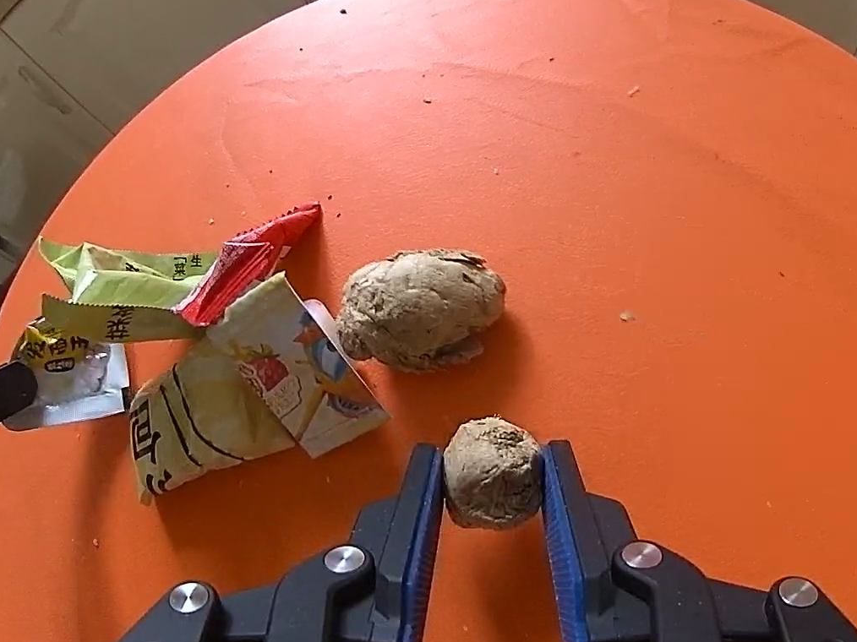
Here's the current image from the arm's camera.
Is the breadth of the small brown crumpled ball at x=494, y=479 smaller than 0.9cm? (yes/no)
no
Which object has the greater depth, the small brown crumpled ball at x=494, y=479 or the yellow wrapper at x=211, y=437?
the yellow wrapper
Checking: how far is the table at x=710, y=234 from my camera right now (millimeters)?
145mm
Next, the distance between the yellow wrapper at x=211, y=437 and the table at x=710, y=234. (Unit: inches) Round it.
6in
